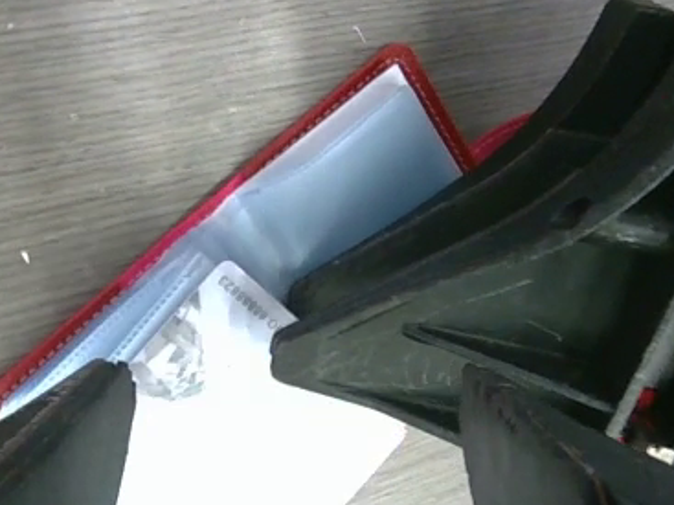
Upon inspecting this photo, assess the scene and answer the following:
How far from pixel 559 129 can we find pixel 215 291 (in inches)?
3.76

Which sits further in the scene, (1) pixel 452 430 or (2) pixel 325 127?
(2) pixel 325 127

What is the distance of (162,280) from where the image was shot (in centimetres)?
18.5

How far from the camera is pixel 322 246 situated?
0.20 metres

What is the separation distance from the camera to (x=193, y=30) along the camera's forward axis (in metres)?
0.18

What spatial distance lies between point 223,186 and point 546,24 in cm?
11.2

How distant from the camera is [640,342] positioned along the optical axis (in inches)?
5.98

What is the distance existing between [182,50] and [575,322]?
114 mm

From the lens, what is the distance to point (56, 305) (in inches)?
7.15

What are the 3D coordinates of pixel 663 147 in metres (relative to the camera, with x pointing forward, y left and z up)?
(0.136, -0.060, 0.019)

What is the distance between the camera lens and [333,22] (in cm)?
19.5

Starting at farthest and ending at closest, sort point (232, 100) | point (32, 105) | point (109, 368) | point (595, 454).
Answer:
point (232, 100) > point (32, 105) > point (109, 368) > point (595, 454)

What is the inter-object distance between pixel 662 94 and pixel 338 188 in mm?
85

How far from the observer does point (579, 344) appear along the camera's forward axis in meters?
0.17

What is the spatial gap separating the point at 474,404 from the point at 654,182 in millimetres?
54

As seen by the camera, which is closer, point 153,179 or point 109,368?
point 109,368

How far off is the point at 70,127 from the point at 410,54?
94 millimetres

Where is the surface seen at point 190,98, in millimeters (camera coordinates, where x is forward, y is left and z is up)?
(183, 37, 39)

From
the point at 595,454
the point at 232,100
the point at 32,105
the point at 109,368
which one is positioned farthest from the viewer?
the point at 232,100

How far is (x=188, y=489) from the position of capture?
7.91 inches

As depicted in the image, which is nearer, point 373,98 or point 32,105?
point 32,105

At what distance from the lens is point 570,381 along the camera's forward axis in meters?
0.16

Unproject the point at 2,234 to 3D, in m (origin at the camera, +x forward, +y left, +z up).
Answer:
(0.171, 0.081, 0.004)
